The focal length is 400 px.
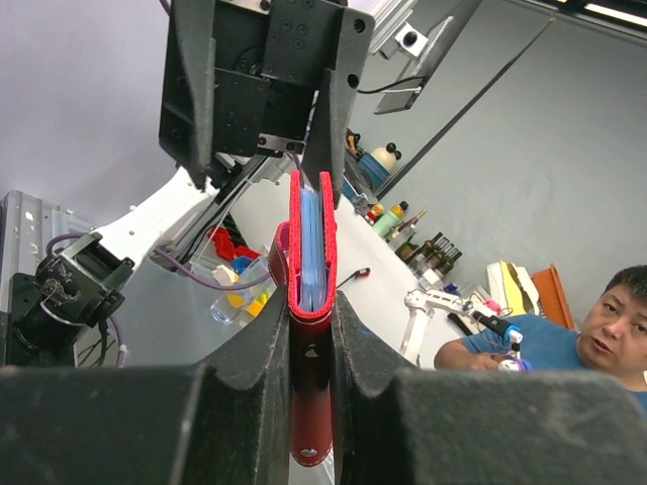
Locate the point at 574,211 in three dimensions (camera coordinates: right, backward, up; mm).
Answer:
(1561, -2365, 206)

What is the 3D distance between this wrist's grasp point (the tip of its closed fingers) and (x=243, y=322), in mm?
742

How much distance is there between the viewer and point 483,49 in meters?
3.081

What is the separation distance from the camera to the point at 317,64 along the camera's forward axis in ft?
0.815

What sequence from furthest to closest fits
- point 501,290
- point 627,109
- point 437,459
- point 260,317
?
1. point 627,109
2. point 501,290
3. point 260,317
4. point 437,459

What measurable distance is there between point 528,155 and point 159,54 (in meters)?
2.644

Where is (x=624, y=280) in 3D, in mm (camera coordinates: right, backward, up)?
(641, -813, -72)

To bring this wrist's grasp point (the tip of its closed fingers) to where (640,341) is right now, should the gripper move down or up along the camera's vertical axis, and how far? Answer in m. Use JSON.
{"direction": "down", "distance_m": 0.171}

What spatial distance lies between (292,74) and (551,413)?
25.0 centimetres

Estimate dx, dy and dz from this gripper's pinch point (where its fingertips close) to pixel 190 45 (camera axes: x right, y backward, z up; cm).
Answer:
(-6.2, -4.9, 11.9)

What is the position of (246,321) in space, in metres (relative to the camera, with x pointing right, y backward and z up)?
(-0.154, -0.871, -0.167)

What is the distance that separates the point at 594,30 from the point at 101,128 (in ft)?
11.016

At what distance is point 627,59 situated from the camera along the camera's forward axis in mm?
2566

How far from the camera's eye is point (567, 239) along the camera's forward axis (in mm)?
2320

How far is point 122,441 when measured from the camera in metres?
0.030

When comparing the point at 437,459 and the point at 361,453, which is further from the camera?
the point at 361,453

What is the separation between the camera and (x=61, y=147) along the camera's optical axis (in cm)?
61.6

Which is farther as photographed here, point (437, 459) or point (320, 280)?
point (320, 280)

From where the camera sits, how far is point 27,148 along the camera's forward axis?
59.3 centimetres

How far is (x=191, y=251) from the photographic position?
84.8cm

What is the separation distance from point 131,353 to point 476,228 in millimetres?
2423

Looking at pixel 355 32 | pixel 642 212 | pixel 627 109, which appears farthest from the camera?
pixel 627 109

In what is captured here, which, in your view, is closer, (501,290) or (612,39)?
(501,290)

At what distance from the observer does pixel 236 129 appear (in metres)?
0.252

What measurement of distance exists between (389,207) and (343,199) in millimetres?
354

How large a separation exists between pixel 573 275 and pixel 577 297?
0.432 feet

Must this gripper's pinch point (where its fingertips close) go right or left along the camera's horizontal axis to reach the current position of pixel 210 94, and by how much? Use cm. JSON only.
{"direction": "left", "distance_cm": 5.0}
